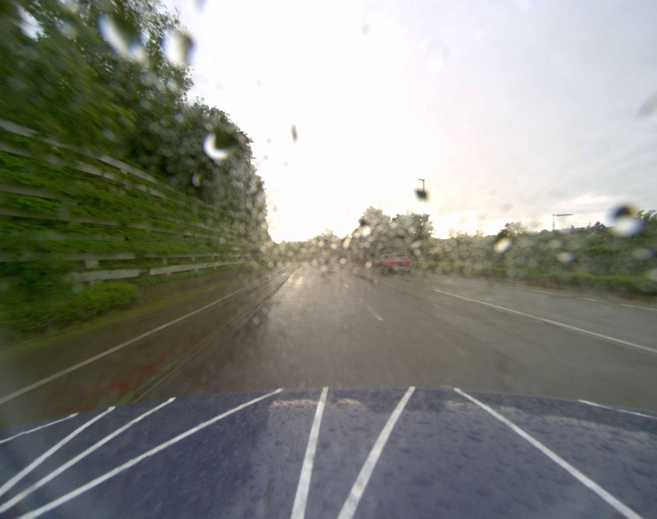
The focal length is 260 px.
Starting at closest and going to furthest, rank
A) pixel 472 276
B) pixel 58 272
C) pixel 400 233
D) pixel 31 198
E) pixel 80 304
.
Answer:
pixel 58 272
pixel 80 304
pixel 31 198
pixel 472 276
pixel 400 233

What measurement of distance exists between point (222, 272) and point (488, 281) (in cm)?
1470

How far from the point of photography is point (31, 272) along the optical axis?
17.4 ft

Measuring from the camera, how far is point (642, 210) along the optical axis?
151ft

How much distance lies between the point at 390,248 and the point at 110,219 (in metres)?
32.6

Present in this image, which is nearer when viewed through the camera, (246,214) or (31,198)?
(31,198)

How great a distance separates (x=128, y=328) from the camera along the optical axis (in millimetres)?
5930

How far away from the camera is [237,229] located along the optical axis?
80.8ft

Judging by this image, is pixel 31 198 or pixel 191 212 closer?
pixel 31 198

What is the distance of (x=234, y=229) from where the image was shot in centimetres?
2331

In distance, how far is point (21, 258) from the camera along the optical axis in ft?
18.6

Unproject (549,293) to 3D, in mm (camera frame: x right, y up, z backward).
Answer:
(8255, -1260, -9607)

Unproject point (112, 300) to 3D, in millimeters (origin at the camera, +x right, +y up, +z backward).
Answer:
(-5689, -1089, -6731)

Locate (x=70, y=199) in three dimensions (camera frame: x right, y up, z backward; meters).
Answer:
(-7.17, 1.66, -7.07)

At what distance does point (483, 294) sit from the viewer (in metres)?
9.58

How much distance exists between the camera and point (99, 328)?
5.75 metres

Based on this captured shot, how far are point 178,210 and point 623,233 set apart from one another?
71575 mm

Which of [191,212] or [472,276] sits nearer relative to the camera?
[191,212]

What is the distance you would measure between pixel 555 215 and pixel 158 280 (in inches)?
1118

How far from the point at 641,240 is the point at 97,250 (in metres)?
65.1

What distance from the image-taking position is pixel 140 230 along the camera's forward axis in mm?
9353

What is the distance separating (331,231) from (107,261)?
61.5 metres

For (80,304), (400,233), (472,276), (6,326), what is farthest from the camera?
(400,233)
